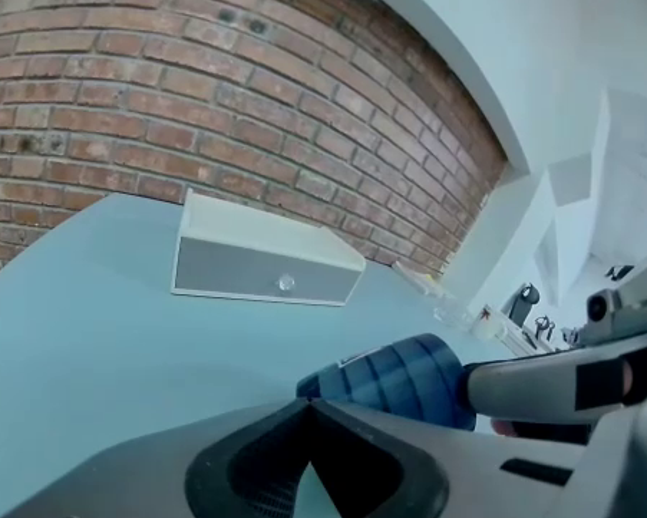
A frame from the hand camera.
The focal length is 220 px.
how far away is the surface at x=300, y=184 from the surface at x=237, y=261
Tell me briefly. I get 385 mm.
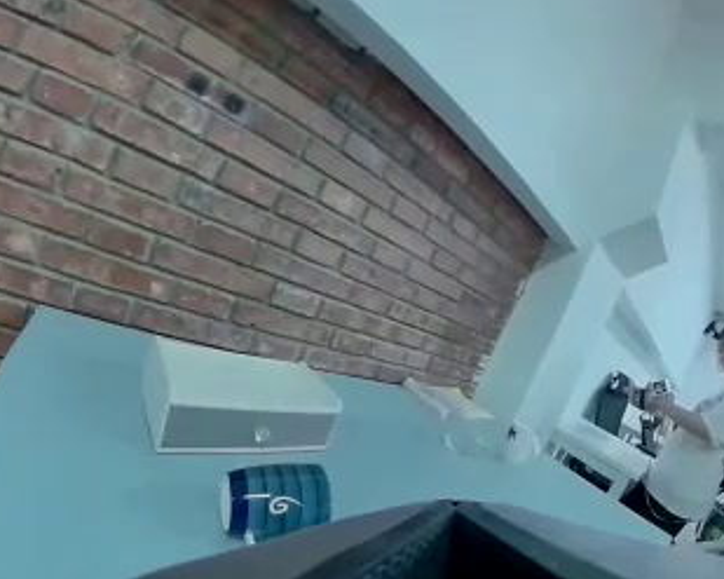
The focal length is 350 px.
how far away is the surface at x=254, y=385 from the cup @ x=277, y=498
Tell me briefly. I get 197 mm.
